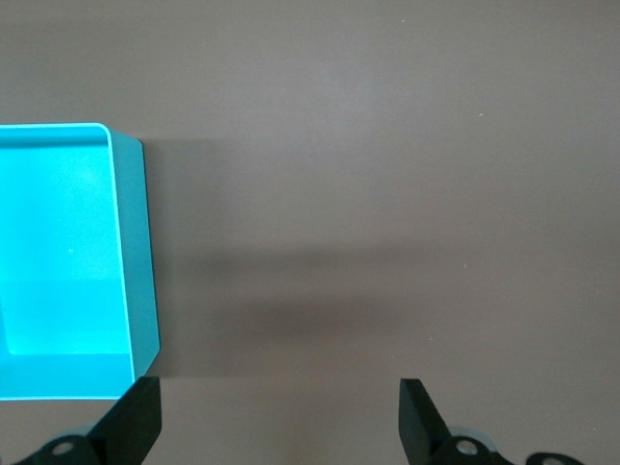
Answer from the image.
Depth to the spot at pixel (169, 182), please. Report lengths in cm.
~53.8 centimetres
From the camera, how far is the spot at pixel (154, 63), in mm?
~516 millimetres
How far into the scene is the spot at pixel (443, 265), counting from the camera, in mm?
~548 millimetres
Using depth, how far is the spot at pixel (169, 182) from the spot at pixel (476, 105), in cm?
~41.4 centimetres
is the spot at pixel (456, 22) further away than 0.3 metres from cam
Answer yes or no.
Yes
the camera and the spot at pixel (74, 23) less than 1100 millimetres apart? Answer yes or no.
Yes
